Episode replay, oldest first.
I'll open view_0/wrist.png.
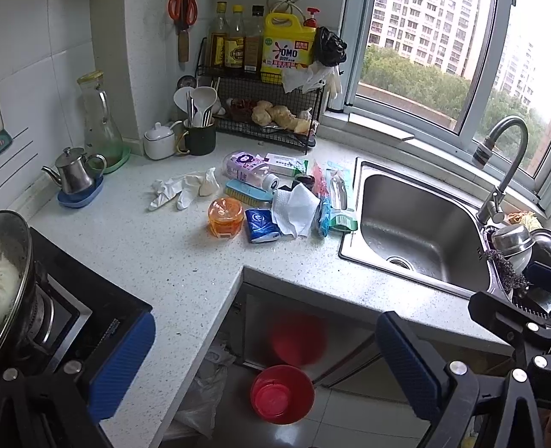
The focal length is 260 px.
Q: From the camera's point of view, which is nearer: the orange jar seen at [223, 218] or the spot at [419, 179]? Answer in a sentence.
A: Measured from the camera, the closer of the orange jar seen at [223, 218] and the spot at [419, 179] is the orange jar seen at [223, 218].
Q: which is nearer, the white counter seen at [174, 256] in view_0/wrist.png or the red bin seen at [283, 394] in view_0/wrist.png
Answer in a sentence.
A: Of the white counter seen at [174, 256] in view_0/wrist.png and the red bin seen at [283, 394] in view_0/wrist.png, the lower depth value goes to the white counter.
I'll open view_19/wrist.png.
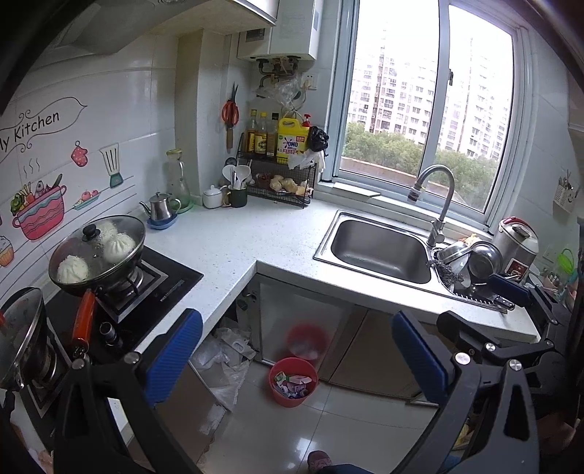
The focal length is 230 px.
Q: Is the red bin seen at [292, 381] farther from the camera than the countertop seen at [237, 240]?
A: yes
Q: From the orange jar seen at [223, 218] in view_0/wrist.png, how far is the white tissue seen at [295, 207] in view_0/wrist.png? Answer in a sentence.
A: Between the orange jar seen at [223, 218] in view_0/wrist.png and the white tissue seen at [295, 207] in view_0/wrist.png, the distance is 140 millimeters.
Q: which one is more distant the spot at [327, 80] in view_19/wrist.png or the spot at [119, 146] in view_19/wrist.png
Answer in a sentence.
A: Between the spot at [327, 80] in view_19/wrist.png and the spot at [119, 146] in view_19/wrist.png, the more distant from the lens is the spot at [327, 80] in view_19/wrist.png.
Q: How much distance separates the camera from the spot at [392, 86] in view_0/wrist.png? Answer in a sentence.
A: The distance between the camera and the spot at [392, 86] in view_0/wrist.png comes out to 756 millimeters.
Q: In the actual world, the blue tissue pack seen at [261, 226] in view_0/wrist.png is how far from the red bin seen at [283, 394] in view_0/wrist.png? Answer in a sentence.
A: The direct distance between the blue tissue pack seen at [261, 226] in view_0/wrist.png and the red bin seen at [283, 394] in view_0/wrist.png works out to 758 millimeters.
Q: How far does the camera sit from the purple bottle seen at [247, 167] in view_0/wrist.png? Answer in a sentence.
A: The distance between the lens and the purple bottle seen at [247, 167] in view_0/wrist.png is 567 millimeters.
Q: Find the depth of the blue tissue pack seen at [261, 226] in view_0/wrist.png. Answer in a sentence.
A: From where the picture was taken, the blue tissue pack seen at [261, 226] in view_0/wrist.png is about 486 millimeters away.
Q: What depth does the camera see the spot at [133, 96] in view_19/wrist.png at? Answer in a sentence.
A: The distance between the lens and the spot at [133, 96] in view_19/wrist.png is 538 millimeters.
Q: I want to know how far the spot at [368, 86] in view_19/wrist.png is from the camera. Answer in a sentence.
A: The spot at [368, 86] in view_19/wrist.png appears at a camera distance of 837 millimeters.
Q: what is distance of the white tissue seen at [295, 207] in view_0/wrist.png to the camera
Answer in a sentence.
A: The camera is separated from the white tissue seen at [295, 207] in view_0/wrist.png by 498 millimeters.
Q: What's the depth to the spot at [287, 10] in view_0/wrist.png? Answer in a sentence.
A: From where the picture was taken, the spot at [287, 10] in view_0/wrist.png is about 552 millimeters away.
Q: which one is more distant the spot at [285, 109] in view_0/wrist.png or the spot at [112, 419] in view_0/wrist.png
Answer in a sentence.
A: Of the spot at [285, 109] in view_0/wrist.png and the spot at [112, 419] in view_0/wrist.png, the one sitting further away is the spot at [285, 109] in view_0/wrist.png.
